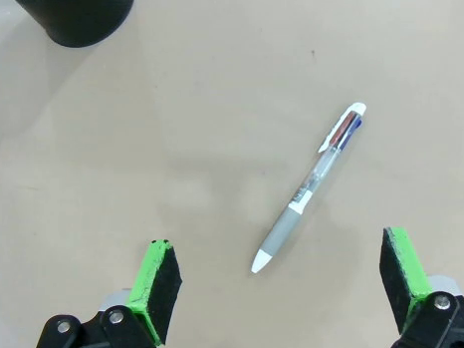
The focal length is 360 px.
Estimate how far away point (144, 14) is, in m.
0.247
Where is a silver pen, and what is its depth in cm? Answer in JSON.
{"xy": [348, 122], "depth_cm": 25.3}
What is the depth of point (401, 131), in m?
0.265
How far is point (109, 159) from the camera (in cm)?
23.4
